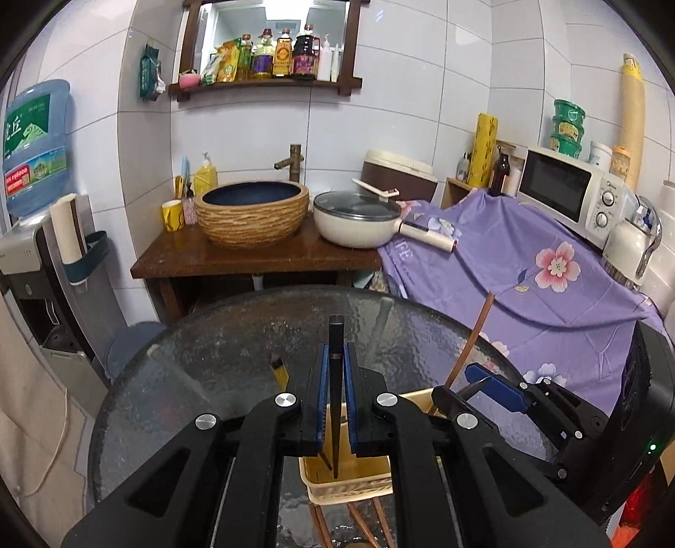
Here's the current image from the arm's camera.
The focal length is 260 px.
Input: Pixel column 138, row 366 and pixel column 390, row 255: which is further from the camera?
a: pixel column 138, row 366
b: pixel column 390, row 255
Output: b
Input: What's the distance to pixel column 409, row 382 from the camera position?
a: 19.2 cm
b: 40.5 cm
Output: b
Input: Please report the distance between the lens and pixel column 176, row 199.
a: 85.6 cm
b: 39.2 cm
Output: a
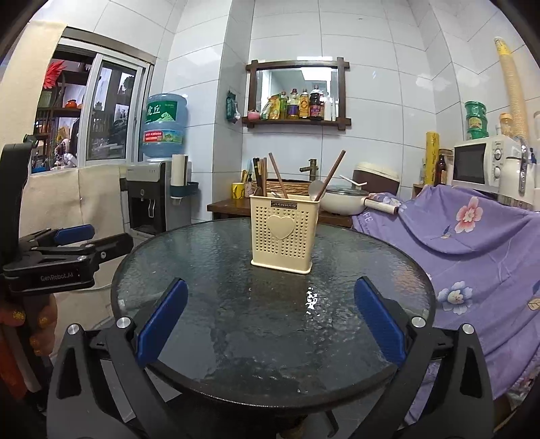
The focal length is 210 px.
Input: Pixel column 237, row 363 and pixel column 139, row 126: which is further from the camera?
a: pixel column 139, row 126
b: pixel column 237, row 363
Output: a
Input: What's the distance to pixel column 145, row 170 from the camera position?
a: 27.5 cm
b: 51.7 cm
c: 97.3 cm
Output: c
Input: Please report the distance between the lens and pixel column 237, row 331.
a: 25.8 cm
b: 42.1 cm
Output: a
